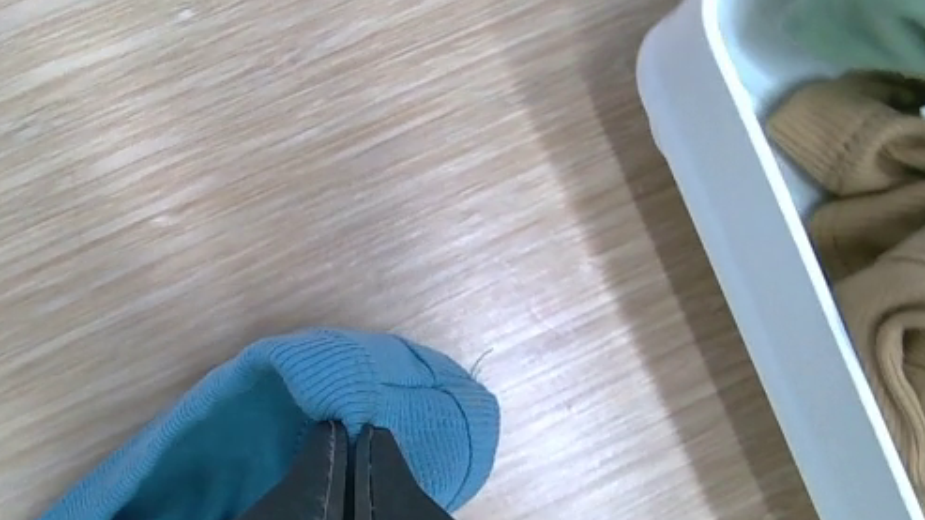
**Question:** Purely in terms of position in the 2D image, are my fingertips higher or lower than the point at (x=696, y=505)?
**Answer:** Higher

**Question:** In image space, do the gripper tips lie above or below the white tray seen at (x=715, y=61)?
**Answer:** Below

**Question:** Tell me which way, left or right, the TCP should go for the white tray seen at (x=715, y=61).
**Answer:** Right

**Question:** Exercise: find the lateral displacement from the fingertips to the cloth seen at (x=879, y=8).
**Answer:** Right by 112 millimetres

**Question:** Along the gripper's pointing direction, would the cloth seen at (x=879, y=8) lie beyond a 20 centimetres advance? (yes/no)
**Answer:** No

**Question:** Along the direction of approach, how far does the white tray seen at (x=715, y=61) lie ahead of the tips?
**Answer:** About 65 millimetres

